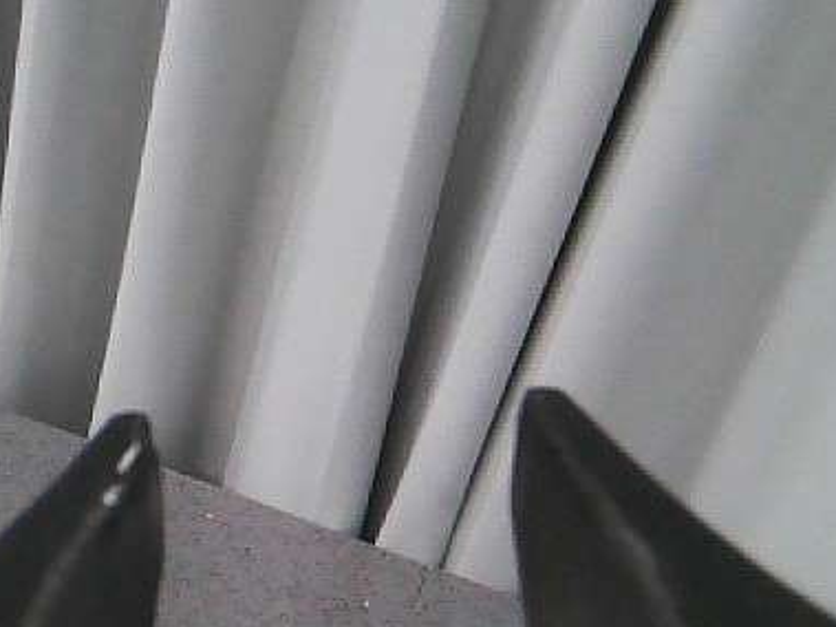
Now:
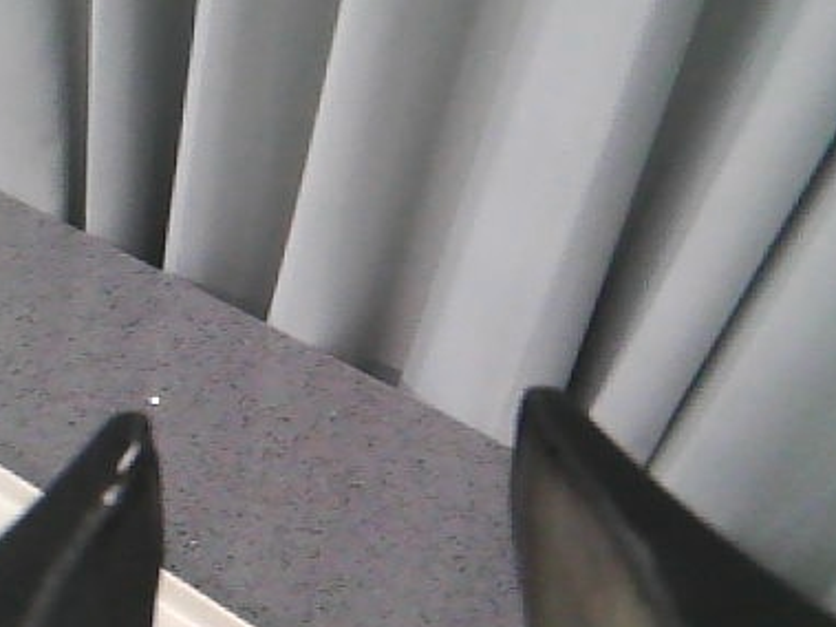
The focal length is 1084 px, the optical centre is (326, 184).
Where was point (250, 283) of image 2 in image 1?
[69, 402]
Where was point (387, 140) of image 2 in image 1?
[194, 245]
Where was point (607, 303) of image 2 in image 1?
[405, 378]
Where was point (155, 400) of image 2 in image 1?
out of view
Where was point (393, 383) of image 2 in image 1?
[215, 483]
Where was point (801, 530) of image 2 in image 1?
hidden
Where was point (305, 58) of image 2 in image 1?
[112, 177]
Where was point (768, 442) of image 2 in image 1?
hidden
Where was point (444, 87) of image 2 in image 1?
[243, 192]
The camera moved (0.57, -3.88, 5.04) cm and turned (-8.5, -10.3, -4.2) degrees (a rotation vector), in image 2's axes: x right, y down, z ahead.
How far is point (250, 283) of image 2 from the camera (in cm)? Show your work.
In image 1: (69, 402)
Lens distortion: small
Corrected for the turn = (69, 402) rotated by (8.5, 10.3, 4.2) degrees = (263, 223)
Parallax in y = 223 − 283 = -60 px
Pixels from centre = 223 − 184 = 39 px
Depth = (focal length × move down − pixels from centre × move ahead) ÷ parallax = (1084 × (-3.88) − 39 × 5.04) ÷ (-60) = (-4205.92 − 196.56) ÷ (-60) = -4402.48 ÷ (-60) = 73.4 cm
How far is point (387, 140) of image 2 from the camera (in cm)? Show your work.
In image 1: (194, 245)
Lens distortion: small
Corrected for the turn = (194, 245) rotated by (8.5, 10.3, 4.2) degrees = (391, 81)
Parallax in y = 81 − 140 = -59 px
Pixels from centre = 81 − 184 = -103 px
Depth = (focal length × move down − pixels from centre × move ahead) ÷ parallax = (1084 × (-3.88) − (-103) × 5.04) ÷ (-59) = (-4205.92 − (-519.12)) ÷ (-59) = -3686.8 ÷ (-59) = 62.5 cm
